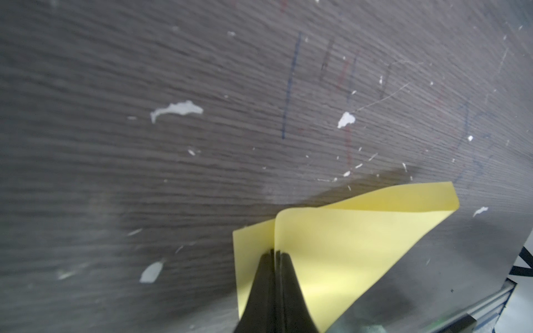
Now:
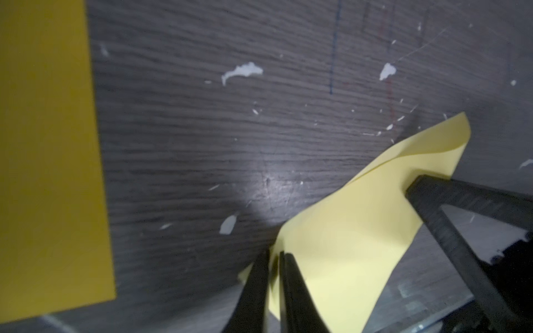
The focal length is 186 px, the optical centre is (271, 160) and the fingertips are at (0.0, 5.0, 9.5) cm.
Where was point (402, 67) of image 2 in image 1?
[362, 116]
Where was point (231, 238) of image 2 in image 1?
[154, 287]
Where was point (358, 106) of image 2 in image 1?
[313, 152]
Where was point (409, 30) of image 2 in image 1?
[370, 82]
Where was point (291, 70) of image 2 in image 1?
[237, 112]
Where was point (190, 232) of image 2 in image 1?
[100, 282]
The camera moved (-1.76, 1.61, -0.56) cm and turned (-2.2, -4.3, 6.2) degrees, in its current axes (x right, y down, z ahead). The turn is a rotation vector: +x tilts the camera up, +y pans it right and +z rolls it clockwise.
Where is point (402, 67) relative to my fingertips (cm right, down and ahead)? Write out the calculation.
Match in image 1: (362, 116)
Lens distortion: small, but non-square pixels can throw off triangulation
Depth by eye ≈ 9.9 cm
Right of the camera ≈ 7.0 cm
Down from the camera ≈ -4.6 cm
From the fingertips = (right, down, depth) - fingertips = (7.0, -4.6, 9.9) - (0.0, 5.0, 9.5) = (7.0, -9.6, 0.4) cm
Between the fingers? no
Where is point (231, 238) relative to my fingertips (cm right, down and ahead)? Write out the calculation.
Match in image 1: (154, 287)
Lens distortion: small
Without the rotation = (154, 287) rotated by (2.2, 4.3, -6.2) degrees = (188, 282)
Shift in y = 282 - 238 = 44 px
Pixels from centre = 282 - 160 = 122 px
Depth = (focal length * move down - pixels from centre * move ahead) / shift = (186 * 1.61 - 122 * (-0.56)) / 44 = (299.46 - (-68.32)) / 44 = 367.78 / 44 = 8.4 cm
Right of the camera ≈ -1.8 cm
Down from the camera ≈ 3.3 cm
From the fingertips = (right, down, depth) - fingertips = (-1.8, 3.3, 8.4) - (0.0, 5.0, 9.5) = (-1.8, -1.7, -1.1) cm
Between the fingers? no
